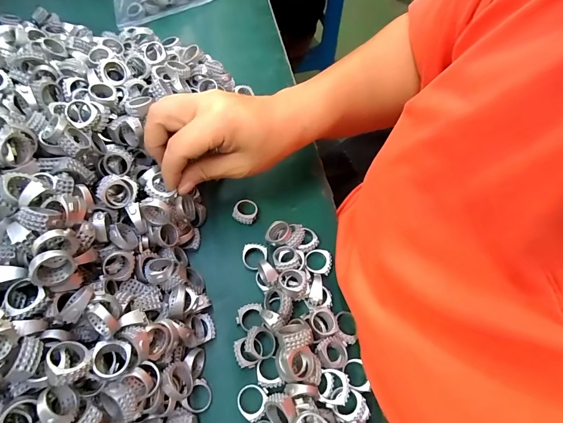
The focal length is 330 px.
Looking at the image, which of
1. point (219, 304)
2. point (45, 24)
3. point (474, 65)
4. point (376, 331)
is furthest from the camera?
point (45, 24)

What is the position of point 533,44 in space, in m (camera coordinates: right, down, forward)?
(0.110, -0.073, 0.159)

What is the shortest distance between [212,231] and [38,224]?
0.152 metres

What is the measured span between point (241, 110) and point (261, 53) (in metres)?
0.221

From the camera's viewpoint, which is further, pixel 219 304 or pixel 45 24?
pixel 45 24

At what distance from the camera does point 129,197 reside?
0.253m

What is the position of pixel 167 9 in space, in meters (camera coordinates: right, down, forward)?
(-0.158, -0.278, 0.439)

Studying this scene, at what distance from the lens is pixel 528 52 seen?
16.0cm

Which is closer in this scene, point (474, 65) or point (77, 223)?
point (474, 65)

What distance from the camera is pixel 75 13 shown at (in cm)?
43.2

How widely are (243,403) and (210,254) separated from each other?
12.6 centimetres

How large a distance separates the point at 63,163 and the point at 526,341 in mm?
285

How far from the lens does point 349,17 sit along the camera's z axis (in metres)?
1.678

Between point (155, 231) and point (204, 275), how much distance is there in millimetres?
65

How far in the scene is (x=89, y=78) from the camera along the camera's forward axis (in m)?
0.275

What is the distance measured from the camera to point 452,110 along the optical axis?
7.55 inches

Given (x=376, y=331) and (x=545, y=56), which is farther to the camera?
(x=376, y=331)

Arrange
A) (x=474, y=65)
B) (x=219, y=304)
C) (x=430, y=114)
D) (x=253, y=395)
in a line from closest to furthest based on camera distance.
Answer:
(x=474, y=65), (x=430, y=114), (x=253, y=395), (x=219, y=304)

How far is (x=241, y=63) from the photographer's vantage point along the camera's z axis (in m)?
0.404

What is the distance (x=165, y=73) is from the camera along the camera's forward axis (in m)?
0.324

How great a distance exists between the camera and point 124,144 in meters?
0.276

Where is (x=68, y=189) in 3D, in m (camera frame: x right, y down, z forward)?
(-0.153, -0.016, 0.221)
